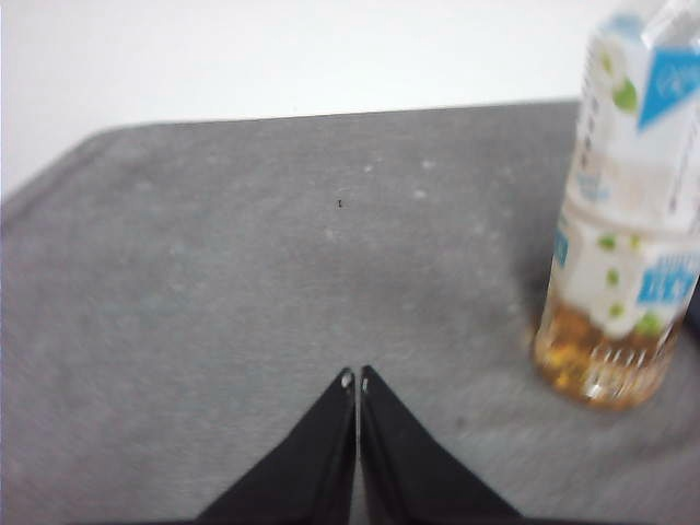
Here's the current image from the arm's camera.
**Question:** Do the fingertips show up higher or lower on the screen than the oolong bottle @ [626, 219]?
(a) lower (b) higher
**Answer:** a

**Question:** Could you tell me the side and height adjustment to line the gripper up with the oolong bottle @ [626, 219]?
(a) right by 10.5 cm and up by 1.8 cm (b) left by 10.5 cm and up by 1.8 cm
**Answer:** a

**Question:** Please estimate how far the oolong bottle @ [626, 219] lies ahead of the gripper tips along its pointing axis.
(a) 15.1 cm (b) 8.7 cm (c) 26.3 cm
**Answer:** b

